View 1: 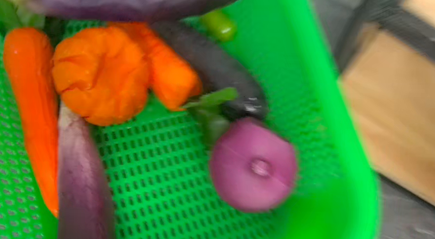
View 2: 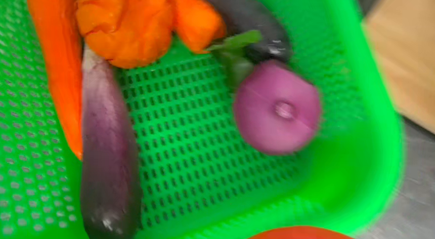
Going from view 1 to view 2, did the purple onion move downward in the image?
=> no
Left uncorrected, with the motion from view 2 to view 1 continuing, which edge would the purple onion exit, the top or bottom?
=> bottom
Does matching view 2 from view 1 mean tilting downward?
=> yes
